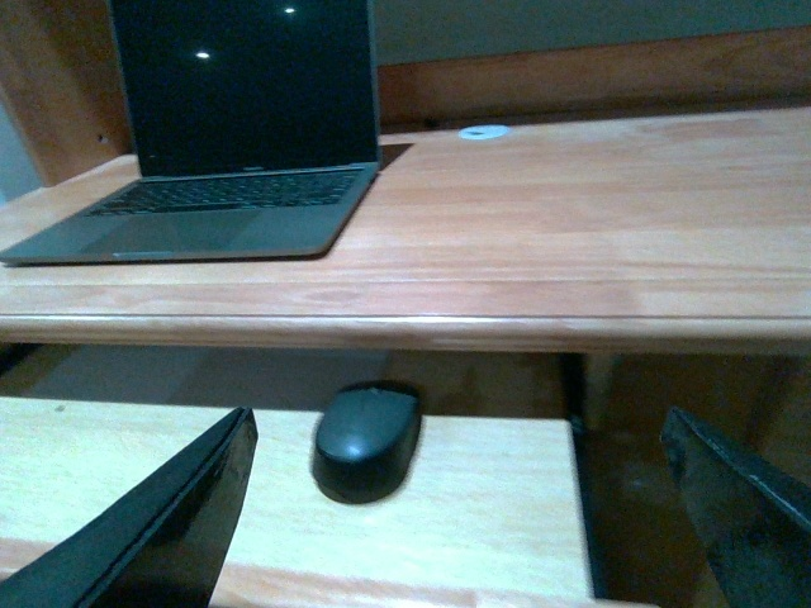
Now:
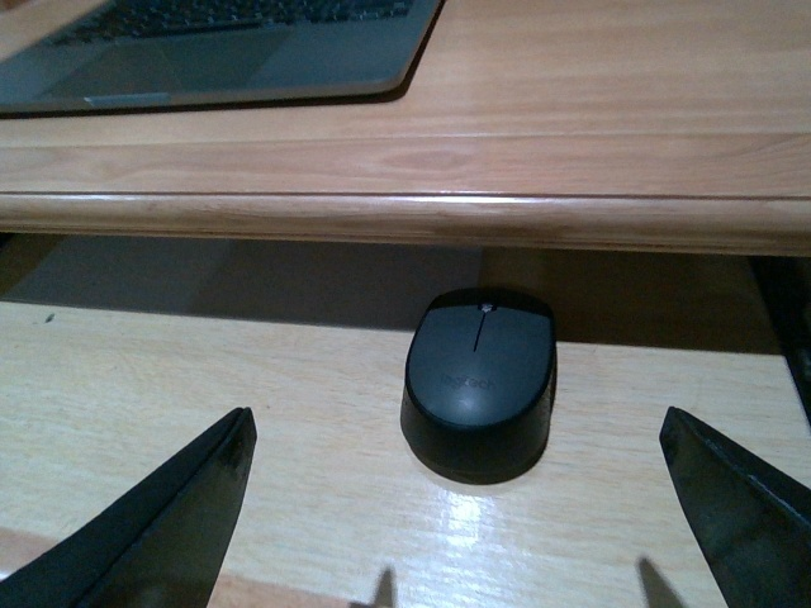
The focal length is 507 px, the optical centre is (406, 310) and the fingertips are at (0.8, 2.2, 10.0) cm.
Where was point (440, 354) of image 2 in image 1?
[339, 418]
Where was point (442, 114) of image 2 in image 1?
[348, 268]
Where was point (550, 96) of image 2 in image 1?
[417, 258]
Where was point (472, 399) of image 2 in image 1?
[355, 443]
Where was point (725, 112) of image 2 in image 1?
[513, 268]
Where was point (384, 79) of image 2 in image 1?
[314, 245]
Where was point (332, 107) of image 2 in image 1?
[281, 262]
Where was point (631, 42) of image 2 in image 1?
[473, 224]
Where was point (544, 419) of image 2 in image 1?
[403, 459]
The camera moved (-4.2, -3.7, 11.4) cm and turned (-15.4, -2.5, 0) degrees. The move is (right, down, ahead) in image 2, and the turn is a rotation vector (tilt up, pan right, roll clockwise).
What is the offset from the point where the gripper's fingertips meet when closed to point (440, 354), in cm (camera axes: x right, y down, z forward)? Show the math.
Match in image 1: (339, 418)
Lens distortion: small
With the camera's turn undone = (339, 418) rotated by (15.4, 2.5, 0) degrees = (363, 280)
Disparity in x = 363 - 440 = -77 px
Pixels from centre = 363 - 406 = -43 px
Depth = (focal length * move right - pixels from centre * move ahead) / disparity = (507 * (-4.2) - (-43) * 11.4) / (-77) = (-2129.4 - (-490.2)) / (-77) = -1639.2 / (-77) = 21.3 cm
Right of the camera = (x - centre x) * depth / focal length = (440 - 406) * 21.3 / 507 = 1.4 cm
Down from the camera = (y - centre y) * depth / focal length = (354 - 310) * 21.3 / 507 = 1.8 cm
From the fingertips = (right, down, depth) - fingertips = (1.4, 1.8, 21.3) - (0.8, 2.2, 10.0) = (0.6, -0.4, 11.3) cm
Between the fingers? no
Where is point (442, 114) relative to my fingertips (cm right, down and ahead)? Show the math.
Match in image 1: (348, 268)
Lens distortion: small
With the camera's turn undone = (348, 268) rotated by (15.4, 2.5, 0) degrees = (368, 125)
Disparity in x = 368 - 442 = -74 px
Pixels from centre = 368 - 406 = -38 px
Depth = (focal length * move right - pixels from centre * move ahead) / disparity = (507 * (-4.2) - (-38) * 11.4) / (-74) = (-2129.4 - (-433.2)) / (-74) = -1696.2 / (-74) = 22.9 cm
Right of the camera = (x - centre x) * depth / focal length = (442 - 406) * 22.9 / 507 = 1.6 cm
Down from the camera = (y - centre y) * depth / focal length = (114 - 310) * 22.9 / 507 = -8.9 cm
From the fingertips = (right, down, depth) - fingertips = (1.6, -8.9, 22.9) - (0.8, 2.2, 10.0) = (0.8, -11.1, 12.9) cm
Between the fingers? no
